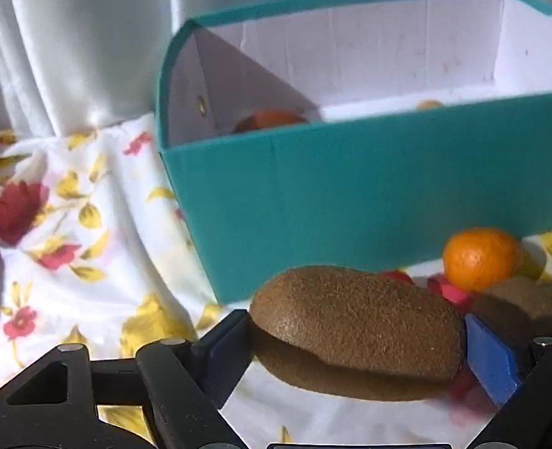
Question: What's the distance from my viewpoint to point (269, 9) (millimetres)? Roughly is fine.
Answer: 352

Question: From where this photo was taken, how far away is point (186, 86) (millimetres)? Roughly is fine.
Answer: 335

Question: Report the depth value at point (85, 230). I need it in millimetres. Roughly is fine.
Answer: 345

